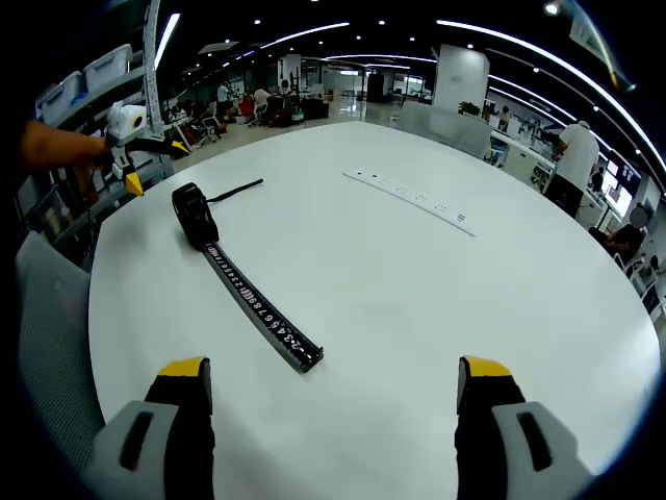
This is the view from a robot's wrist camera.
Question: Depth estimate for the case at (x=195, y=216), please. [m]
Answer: 0.255 m

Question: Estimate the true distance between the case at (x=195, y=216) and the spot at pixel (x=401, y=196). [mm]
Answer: 345 mm

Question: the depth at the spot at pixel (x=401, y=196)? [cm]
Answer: 38.2 cm

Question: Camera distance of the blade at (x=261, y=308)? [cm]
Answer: 20.0 cm

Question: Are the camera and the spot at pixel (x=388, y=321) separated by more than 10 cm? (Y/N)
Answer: Y

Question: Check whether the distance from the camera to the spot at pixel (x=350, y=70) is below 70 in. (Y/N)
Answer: N

